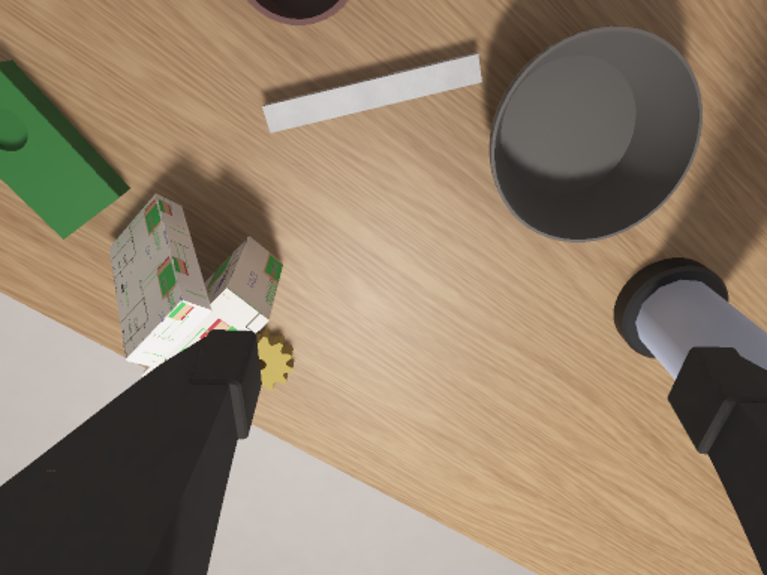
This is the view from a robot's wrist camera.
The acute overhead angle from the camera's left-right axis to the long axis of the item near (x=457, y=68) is 13 deg.
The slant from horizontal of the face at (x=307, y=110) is 0 deg.
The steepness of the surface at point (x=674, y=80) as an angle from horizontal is 76 deg.
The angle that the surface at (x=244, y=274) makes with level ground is 90 deg.
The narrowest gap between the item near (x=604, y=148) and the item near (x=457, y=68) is 1.8 cm.
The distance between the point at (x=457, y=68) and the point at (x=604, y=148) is 12.9 cm.
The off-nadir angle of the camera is 27 deg.
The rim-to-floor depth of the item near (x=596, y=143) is 5.1 cm.
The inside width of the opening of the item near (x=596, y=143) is 13.3 cm.
